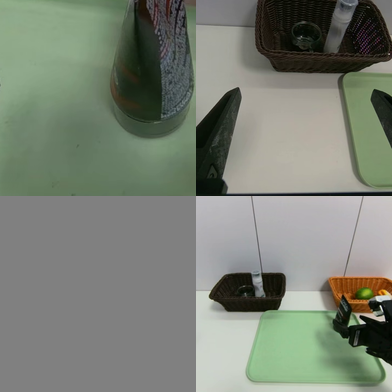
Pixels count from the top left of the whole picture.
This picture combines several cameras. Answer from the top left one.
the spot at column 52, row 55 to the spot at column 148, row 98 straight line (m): 0.119
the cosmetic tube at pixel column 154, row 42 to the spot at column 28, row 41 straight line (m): 0.163
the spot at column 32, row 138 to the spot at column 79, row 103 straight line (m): 0.040
